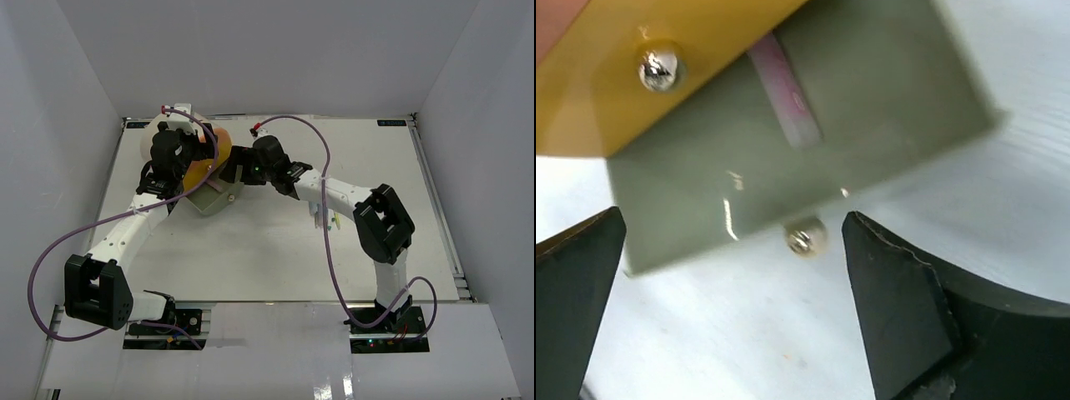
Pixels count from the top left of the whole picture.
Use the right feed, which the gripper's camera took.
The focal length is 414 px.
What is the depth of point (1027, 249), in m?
0.209
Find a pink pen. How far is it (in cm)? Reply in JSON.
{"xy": [787, 95], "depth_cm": 25.7}
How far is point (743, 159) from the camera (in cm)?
29.6
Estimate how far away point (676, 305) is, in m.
0.365
